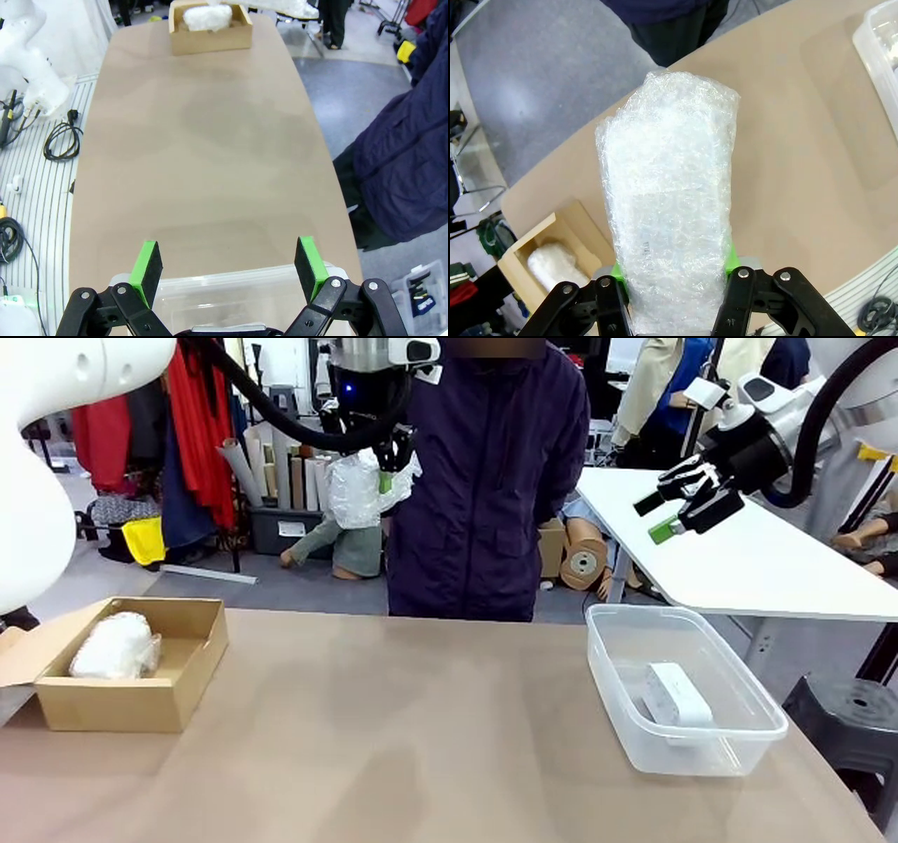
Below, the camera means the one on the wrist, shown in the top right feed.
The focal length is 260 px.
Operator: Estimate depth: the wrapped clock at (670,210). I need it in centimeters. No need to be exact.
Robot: 11 centimeters from the camera.
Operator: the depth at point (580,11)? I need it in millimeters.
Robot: 1381 millimeters or so.
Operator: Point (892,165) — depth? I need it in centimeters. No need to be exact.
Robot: 41 centimeters, roughly.
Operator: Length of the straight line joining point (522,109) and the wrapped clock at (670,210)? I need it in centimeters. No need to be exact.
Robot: Estimated: 180 centimeters.
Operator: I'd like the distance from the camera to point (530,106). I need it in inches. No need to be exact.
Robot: About 59 inches.
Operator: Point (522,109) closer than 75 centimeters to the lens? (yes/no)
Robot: no
